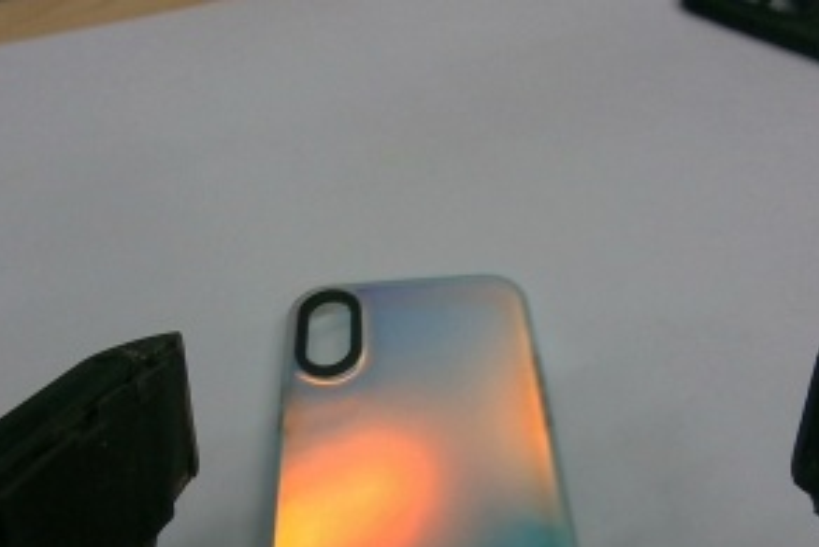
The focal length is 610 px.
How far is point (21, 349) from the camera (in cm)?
18.4
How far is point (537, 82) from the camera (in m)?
0.273
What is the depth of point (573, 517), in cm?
15.8
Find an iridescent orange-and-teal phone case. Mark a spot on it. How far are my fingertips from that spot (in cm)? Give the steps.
Where the fingertips would meet: at (493, 372), depth ≈ 11.2 cm
Iridescent orange-and-teal phone case: at (410, 475), depth ≈ 15.8 cm
Forward = object depth − fingertip depth = 15.8 − 11.2 = 4.6 cm
Right of the fingertips ≈ -1.7 cm
Down from the fingertips ≈ 3.0 cm
Total distance = √(forward² + right² + down²) = √(4.6² + (-1.7)² + 3.0²) = 5.7 cm
